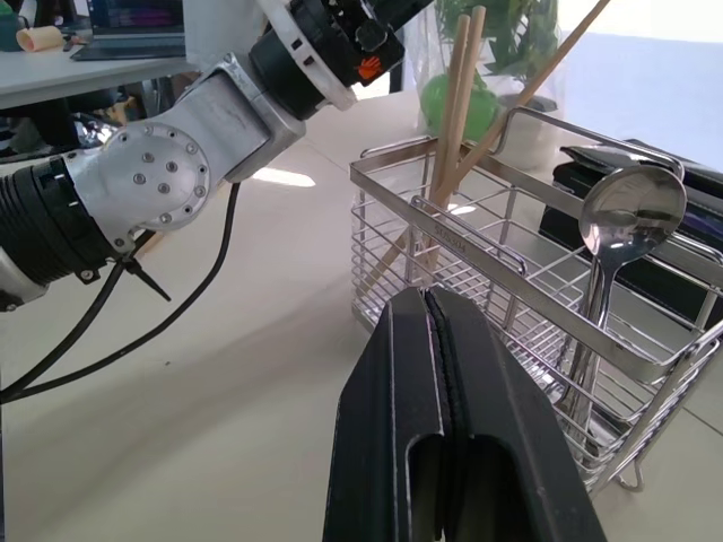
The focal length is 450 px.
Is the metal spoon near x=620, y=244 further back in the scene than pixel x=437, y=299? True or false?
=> True
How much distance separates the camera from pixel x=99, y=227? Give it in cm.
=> 22cm
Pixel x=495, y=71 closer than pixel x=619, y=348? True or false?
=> False
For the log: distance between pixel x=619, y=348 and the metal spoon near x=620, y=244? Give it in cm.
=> 7cm
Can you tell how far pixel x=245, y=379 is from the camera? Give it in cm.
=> 32cm
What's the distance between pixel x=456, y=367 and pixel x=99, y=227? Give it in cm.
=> 22cm
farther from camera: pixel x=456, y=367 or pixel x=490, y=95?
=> Pixel x=490, y=95
